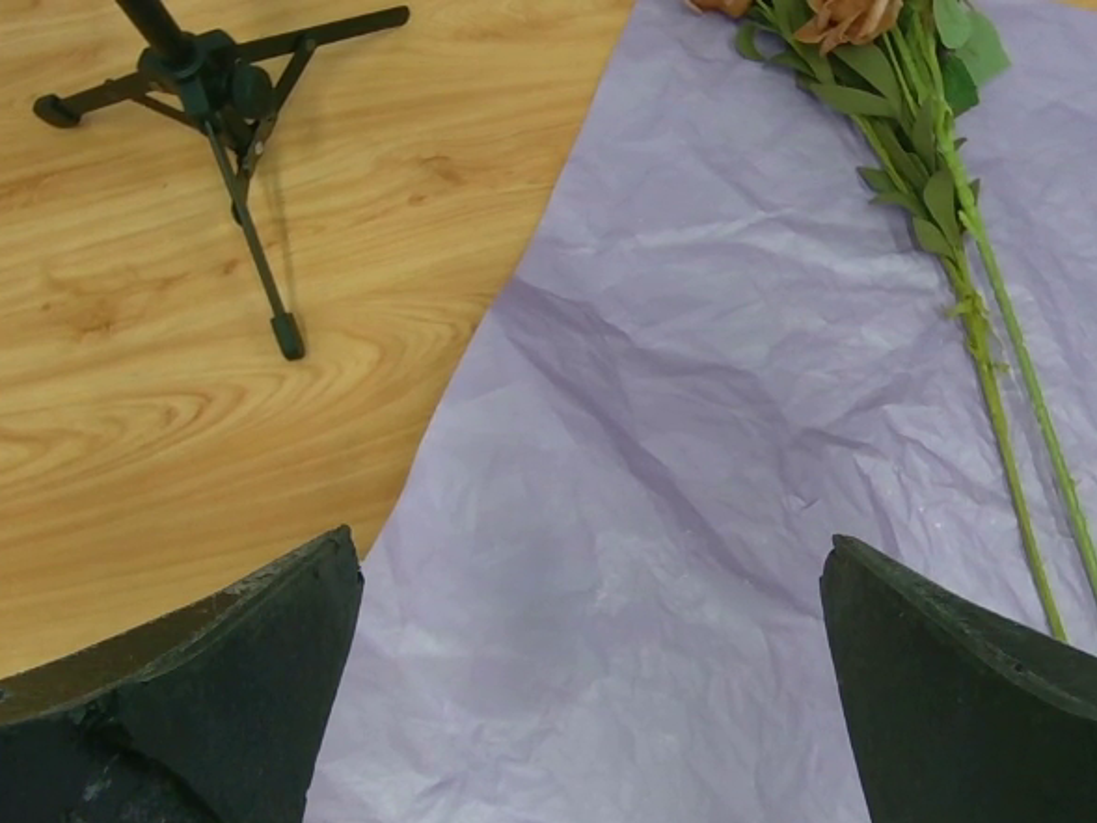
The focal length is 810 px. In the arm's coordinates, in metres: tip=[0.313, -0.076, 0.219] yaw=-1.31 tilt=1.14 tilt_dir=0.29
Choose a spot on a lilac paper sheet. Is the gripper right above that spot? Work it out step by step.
Lilac paper sheet: pixel (712, 408)
Where the gripper would land: (611, 606)
Error right in the picture ≈ 0.042 m
Error up in the picture ≈ 0.088 m
Picture right, in the arm's axes = (cos(yaw), sin(yaw)) = (cos(-1.31), sin(-1.31)) = (0.258, -0.966)
Picture up, in the arm's axes = (-sin(yaw), cos(yaw)) = (0.966, 0.258)
Move = error right × picture right + error up × picture up = 0.042 × (0.258, -0.966) + 0.088 × (0.966, 0.258) = (0.096, -0.018) m
Goal = tip + move = (0.313, -0.076) + (0.096, -0.018) = (0.409, -0.094) m
Distance to move = √(0.096² + (-0.018)²) = 0.098 m
Lined up (within 0.02 m)? 0.098 ≥ 0.02, so no
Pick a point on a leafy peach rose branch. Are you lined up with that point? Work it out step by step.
Leafy peach rose branch: pixel (898, 60)
Where the gripper would land: (611, 606)
Error right in the picture ≈ 0.128 m
Error up in the picture ≈ 0.245 m
Picture right, in the arm's axes = (cos(yaw), sin(yaw)) = (cos(-1.31), sin(-1.31)) = (0.258, -0.966)
Picture up, in the arm's axes = (-sin(yaw), cos(yaw)) = (0.966, 0.258)
Move = error right × picture right + error up × picture up = 0.128 × (0.258, -0.966) + 0.245 × (0.966, 0.258) = (0.270, -0.060) m
Goal = tip + move = (0.313, -0.076) + (0.270, -0.060) = (0.583, -0.136) m
Distance to move = √(0.270² + (-0.060)²) = 0.277 m
Lined up (within 0.02 m)? 0.277 ≥ 0.02, so no
